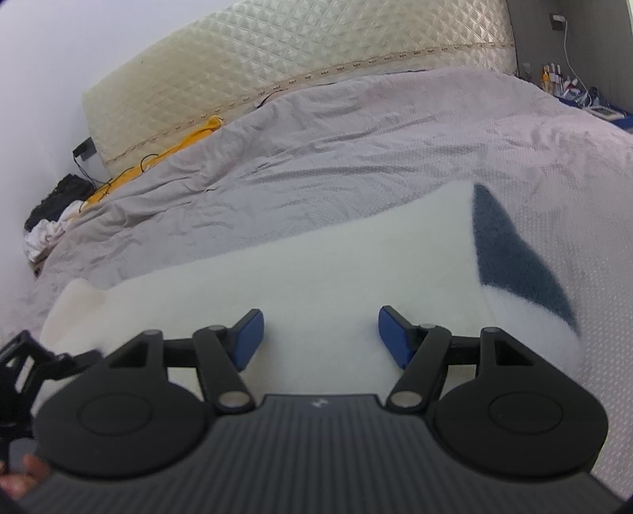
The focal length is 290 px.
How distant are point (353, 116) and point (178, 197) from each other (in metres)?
0.490

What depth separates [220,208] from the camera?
1.851 feet

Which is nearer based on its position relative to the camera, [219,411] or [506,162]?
[219,411]

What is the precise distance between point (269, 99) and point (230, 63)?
0.208 metres

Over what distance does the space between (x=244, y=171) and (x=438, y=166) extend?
452 mm

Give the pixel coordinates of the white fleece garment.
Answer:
(300,276)

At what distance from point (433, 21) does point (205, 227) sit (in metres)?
1.033

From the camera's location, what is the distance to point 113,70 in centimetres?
80.4

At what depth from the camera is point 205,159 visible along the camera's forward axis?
2.354ft

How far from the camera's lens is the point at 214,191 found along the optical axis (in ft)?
2.142

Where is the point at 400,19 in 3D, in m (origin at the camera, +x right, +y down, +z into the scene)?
(0.280, -0.802, 0.778)

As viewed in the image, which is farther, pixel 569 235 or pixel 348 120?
pixel 348 120

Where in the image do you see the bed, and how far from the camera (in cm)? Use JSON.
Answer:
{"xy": [356, 166], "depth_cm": 51.8}

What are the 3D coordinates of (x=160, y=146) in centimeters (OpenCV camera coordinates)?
(-64.3, -39.5, 99.5)

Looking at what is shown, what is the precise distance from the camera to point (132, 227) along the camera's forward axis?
25.95 inches

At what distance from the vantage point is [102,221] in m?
0.657

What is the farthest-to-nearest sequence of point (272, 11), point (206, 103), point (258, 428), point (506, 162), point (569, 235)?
point (206, 103) → point (272, 11) → point (506, 162) → point (569, 235) → point (258, 428)

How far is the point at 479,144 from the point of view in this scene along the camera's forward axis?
45.2 cm

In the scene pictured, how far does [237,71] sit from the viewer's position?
877 mm
